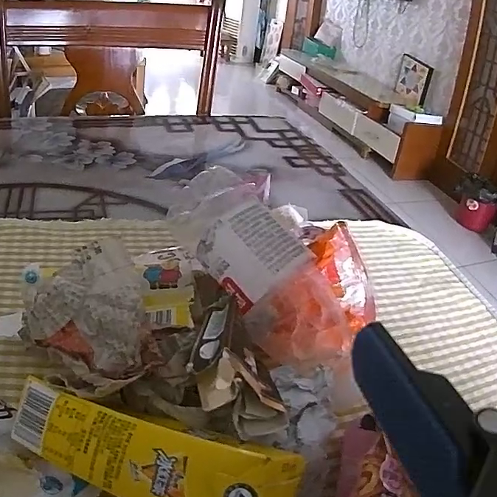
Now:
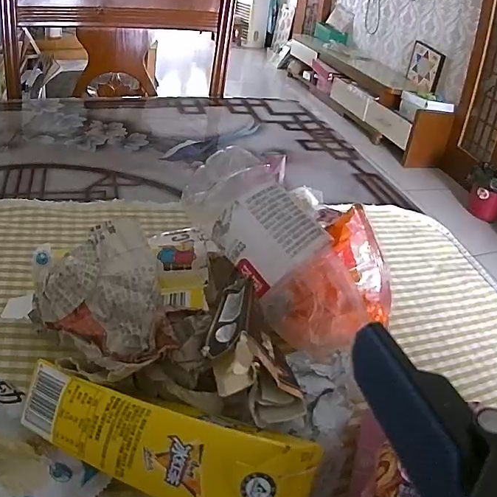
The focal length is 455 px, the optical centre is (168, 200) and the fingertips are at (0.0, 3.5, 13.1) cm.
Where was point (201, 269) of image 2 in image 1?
[187, 287]
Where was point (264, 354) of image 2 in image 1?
[246, 369]
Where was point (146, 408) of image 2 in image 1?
[132, 422]
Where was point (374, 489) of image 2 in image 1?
out of view
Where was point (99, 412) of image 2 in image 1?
[87, 426]
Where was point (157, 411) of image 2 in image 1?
[142, 426]
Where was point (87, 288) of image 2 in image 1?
[74, 307]
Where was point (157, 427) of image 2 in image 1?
[142, 441]
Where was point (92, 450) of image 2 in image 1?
[81, 463]
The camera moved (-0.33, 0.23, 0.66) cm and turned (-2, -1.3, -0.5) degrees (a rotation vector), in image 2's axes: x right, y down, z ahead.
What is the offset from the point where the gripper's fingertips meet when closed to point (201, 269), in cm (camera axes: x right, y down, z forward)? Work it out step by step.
Same point in image 1: (187, 287)
Lens distortion: small
Corrected for the turn = (187, 287) rotated by (2, 1.3, 0.5) degrees = (197, 271)
Disparity in x = 197 - 201 = -4 px, too small to triangulate
Depth ≈ 28.3 cm
Right of the camera = (x - centre x) * depth / focal length = (201 - 168) * 28.3 / 455 = 2.1 cm
Down from the camera = (y - centre y) * depth / focal length = (269 - 200) * 28.3 / 455 = 4.3 cm
Offset = (right, down, depth) - fingertips = (2.1, 4.3, 28.3) - (0.0, 3.5, 13.1) = (2.1, 0.8, 15.2) cm
Would the fingertips close on that exact spot? no
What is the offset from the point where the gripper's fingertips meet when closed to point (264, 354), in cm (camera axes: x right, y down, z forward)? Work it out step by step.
Same point in image 1: (246, 369)
Lens distortion: too large to triangulate
Depth ≈ 18.9 cm
Right of the camera ≈ 4.2 cm
Down from the camera ≈ 6.8 cm
Offset = (right, down, depth) - fingertips = (4.2, 6.8, 18.9) - (0.0, 3.5, 13.1) = (4.2, 3.3, 5.8) cm
Would the fingertips close on that exact spot? no
